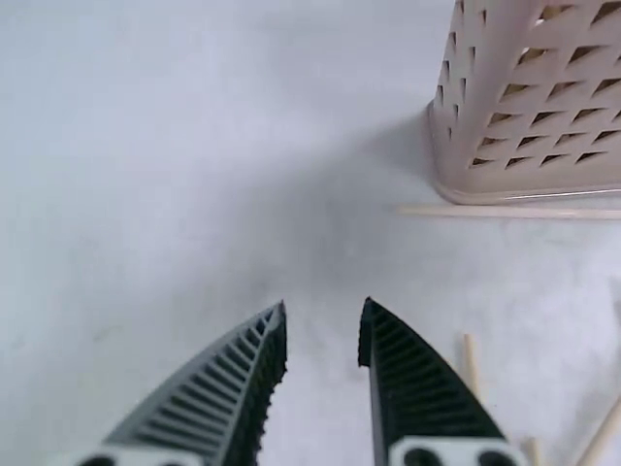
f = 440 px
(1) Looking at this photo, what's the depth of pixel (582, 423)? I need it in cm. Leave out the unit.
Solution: 17.8
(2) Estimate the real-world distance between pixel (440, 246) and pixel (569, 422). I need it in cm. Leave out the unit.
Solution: 9.0
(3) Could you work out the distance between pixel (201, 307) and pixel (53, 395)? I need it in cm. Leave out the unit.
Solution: 7.6
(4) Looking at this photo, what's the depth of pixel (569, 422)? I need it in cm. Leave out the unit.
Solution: 17.9
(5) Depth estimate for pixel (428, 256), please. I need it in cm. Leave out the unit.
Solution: 21.2
